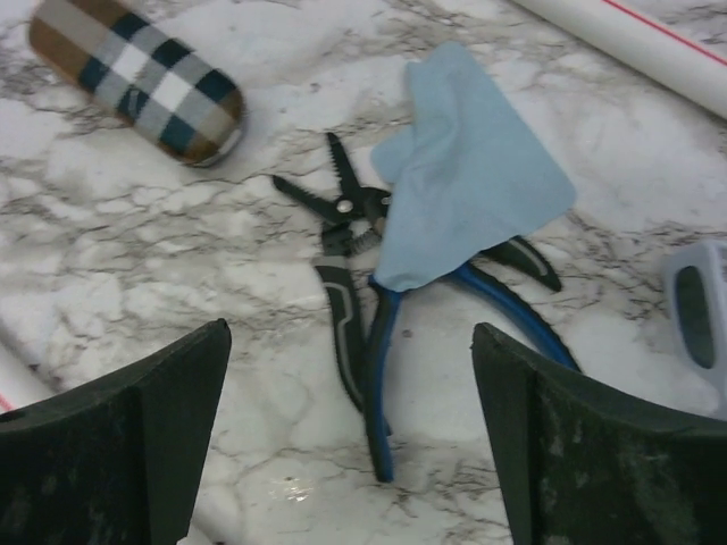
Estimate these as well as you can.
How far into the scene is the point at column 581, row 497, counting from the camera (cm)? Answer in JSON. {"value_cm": 7.4}
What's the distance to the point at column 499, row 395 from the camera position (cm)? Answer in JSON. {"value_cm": 12.1}
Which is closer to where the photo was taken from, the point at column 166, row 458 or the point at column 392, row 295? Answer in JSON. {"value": "point at column 166, row 458"}
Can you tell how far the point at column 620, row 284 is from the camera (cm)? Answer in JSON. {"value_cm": 24.6}
